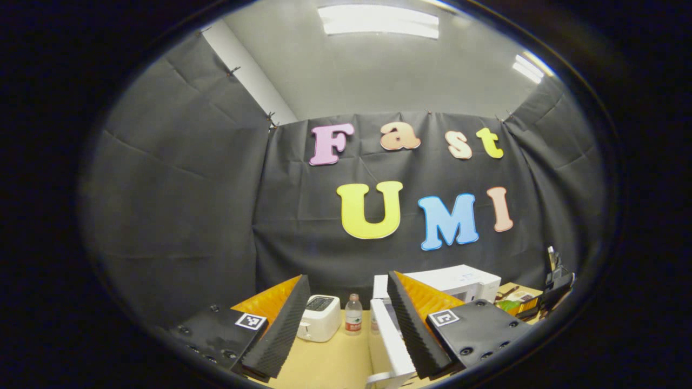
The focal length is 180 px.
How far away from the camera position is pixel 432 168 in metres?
0.950

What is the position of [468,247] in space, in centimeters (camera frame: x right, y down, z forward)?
(68.6, 31.6, 75.1)

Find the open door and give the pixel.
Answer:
(386, 341)

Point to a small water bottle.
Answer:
(353, 314)

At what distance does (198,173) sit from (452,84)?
2957mm

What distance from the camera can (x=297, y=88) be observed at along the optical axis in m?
2.064

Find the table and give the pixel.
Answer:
(330, 362)

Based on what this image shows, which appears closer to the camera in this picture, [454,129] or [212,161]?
[212,161]

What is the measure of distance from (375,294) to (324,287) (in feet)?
1.334

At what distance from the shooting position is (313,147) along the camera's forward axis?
3.708 ft

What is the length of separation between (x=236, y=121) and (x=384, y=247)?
1216mm

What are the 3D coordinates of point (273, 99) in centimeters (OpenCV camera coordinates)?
(-104.4, -159.0, 194.2)

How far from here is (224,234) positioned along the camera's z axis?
68.1cm

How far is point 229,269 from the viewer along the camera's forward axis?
2.116 feet

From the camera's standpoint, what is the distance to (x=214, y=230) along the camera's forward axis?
62.9 cm

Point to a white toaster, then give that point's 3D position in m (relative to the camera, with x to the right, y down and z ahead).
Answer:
(320, 317), at (-0.089, 0.471, 0.453)

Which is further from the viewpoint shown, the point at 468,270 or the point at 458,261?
the point at 458,261

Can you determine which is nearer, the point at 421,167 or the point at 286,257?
the point at 286,257

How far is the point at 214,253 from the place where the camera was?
591mm

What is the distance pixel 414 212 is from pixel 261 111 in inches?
53.75

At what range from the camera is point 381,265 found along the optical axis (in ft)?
2.641
